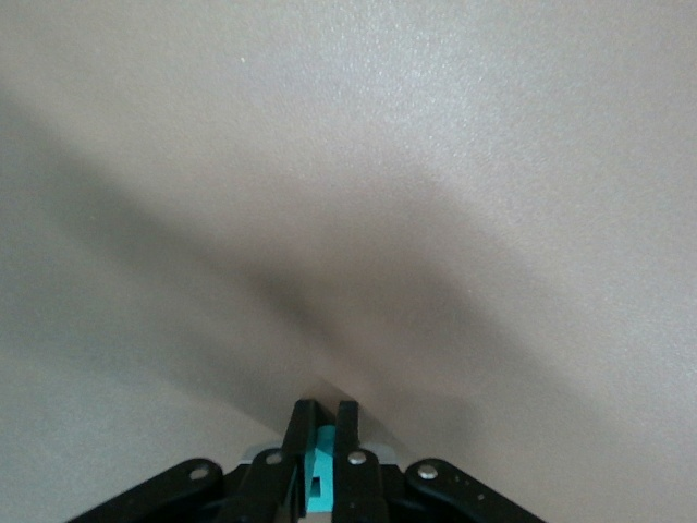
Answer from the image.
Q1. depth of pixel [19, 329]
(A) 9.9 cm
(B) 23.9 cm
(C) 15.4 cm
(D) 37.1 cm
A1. C

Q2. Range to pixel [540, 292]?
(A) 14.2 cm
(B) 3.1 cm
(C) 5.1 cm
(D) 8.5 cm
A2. A

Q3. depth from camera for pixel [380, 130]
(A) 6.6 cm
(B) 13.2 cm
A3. B

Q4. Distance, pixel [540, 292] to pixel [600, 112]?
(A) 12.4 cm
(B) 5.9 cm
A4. B

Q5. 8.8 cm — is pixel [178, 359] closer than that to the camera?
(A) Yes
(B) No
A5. B

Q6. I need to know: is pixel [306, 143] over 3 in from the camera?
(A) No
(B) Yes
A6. B

